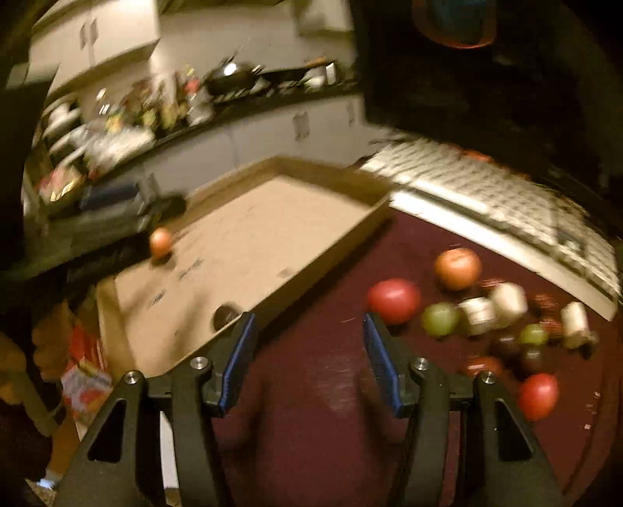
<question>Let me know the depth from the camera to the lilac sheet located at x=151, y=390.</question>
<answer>No lilac sheet in this image</answer>
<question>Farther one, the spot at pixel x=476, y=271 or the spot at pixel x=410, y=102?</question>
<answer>The spot at pixel x=410, y=102</answer>
